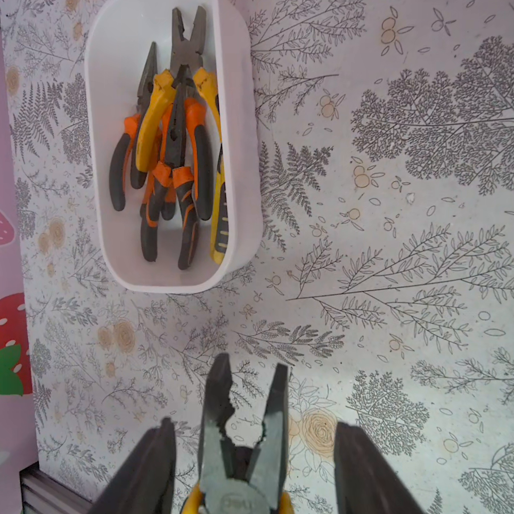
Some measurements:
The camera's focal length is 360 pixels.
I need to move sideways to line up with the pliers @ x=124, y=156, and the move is 12.5 centimeters to the left.
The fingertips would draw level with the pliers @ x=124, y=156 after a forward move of 28.6 centimeters.
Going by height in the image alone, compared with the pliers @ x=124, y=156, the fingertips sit lower.
